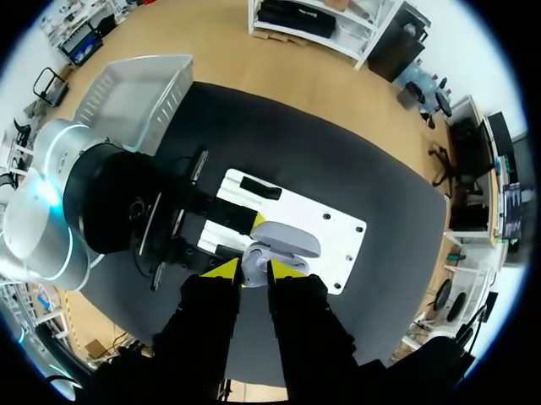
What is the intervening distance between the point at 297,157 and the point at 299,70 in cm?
133.6

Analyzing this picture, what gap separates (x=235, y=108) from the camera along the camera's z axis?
1.118ft

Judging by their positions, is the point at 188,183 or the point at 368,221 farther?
the point at 368,221

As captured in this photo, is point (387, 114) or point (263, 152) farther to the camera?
point (387, 114)

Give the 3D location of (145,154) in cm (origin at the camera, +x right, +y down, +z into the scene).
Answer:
(-23.0, -8.4, 30.1)

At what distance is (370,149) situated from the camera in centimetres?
34.7

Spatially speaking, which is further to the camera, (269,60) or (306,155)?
(269,60)

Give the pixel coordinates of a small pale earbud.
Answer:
[252, 256]

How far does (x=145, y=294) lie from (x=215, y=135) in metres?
0.371

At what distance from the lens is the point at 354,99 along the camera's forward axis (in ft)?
3.945

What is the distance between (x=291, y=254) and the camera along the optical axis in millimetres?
119

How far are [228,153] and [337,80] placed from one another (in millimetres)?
1484

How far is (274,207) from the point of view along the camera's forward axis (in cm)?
31.4

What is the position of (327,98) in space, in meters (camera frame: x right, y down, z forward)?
(0.527, -0.773, 1.181)

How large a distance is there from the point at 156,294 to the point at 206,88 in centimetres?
46.8

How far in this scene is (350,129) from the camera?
1.159 metres

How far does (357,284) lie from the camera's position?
310mm

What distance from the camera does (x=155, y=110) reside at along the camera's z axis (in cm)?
25.4
